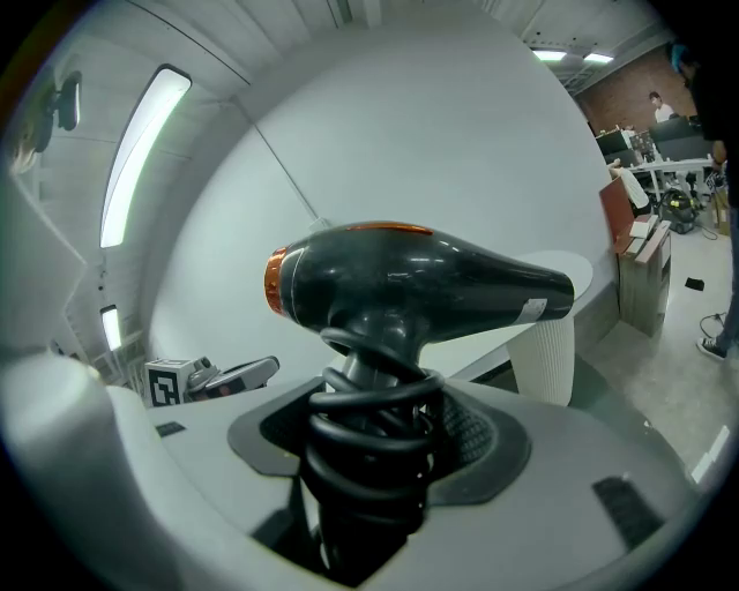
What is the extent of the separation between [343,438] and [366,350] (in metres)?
0.047

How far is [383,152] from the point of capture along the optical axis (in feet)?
2.235

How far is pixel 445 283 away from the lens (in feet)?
0.316

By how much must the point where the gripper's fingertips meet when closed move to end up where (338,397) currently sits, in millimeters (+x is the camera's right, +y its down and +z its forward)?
(-10, 1, -24)

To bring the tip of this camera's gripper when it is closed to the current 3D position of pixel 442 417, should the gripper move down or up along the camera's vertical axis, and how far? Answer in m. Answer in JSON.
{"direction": "down", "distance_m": 0.018}

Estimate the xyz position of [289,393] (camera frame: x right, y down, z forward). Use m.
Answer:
(-0.042, 0.051, 0.078)

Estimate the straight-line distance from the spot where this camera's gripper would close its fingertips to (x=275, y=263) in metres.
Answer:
0.095

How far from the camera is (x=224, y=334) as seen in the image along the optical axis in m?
1.121

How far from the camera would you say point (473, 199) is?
2.263 ft

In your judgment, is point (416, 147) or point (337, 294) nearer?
point (337, 294)

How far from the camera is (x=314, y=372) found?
105.5 cm

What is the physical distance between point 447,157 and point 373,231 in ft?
2.897

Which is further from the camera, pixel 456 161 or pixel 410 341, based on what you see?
pixel 456 161

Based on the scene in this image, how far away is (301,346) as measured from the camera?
3.278 ft

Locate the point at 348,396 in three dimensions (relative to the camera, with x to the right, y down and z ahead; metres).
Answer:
(-0.012, 0.053, 0.082)

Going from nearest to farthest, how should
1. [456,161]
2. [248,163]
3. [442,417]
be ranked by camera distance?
[442,417] → [456,161] → [248,163]

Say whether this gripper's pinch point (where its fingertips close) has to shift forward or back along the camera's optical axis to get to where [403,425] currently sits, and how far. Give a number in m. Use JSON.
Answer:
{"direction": "back", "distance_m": 0.025}

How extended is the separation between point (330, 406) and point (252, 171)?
1210 millimetres

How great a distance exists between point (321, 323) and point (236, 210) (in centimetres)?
118.8

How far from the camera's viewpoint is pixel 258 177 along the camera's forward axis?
0.766 metres

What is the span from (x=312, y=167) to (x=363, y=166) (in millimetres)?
258

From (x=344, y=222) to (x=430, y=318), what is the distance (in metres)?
0.805

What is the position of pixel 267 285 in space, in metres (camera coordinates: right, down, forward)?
(-0.073, -0.006, 0.113)

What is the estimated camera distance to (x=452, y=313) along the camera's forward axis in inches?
3.93

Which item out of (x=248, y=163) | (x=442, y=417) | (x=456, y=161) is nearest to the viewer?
(x=442, y=417)

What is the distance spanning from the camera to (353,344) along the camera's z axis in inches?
3.63
